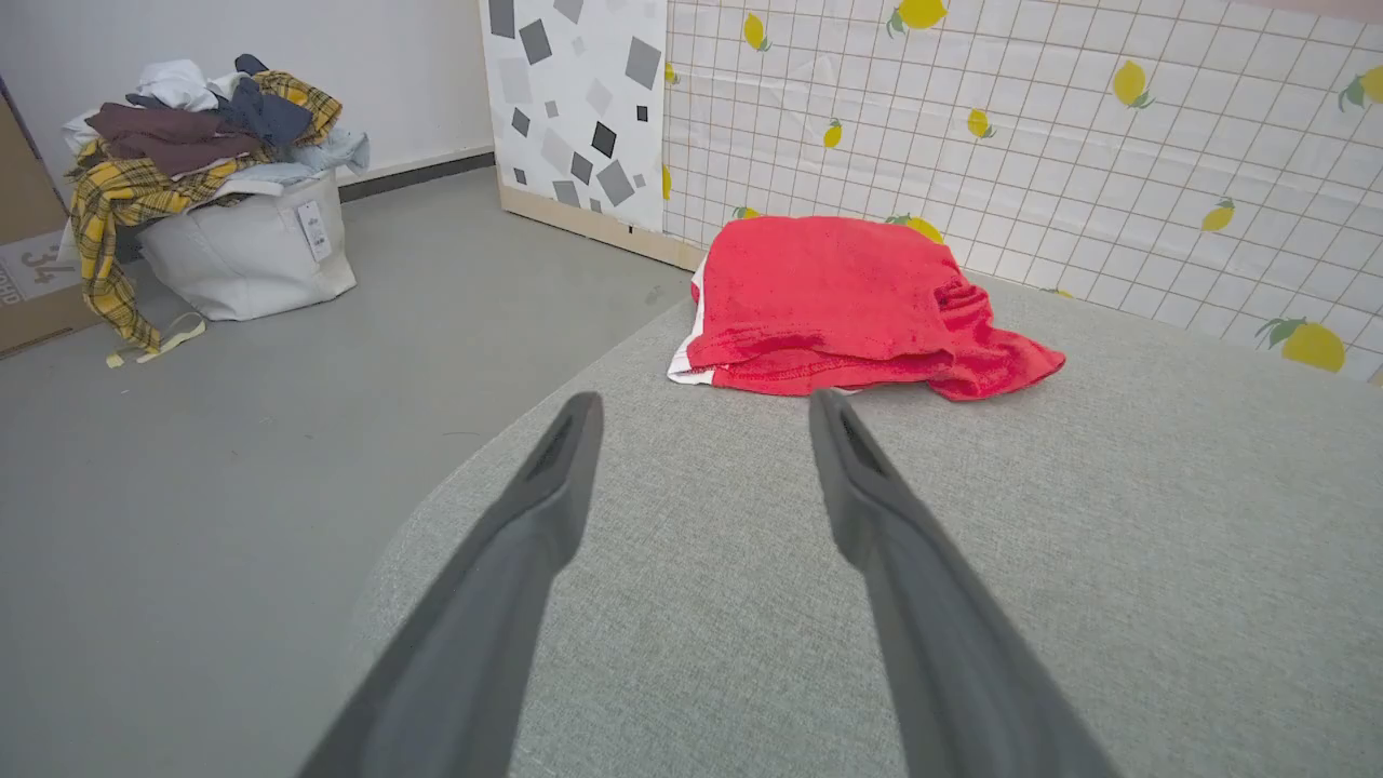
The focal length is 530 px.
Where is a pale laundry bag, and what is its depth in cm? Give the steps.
Pixel: (247, 247)
Endpoints: (236, 204), (266, 316)
Size in the image = sqrt((266 - 236)^2 + (316 - 204)^2) = 116 px
Physical size: about 21.9 cm
Depth = focal length * physical size / size in the image = 530 * 21.9 / 116 = 100.1 cm
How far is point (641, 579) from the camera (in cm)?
21.8
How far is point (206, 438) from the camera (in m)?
0.781
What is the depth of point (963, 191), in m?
0.848
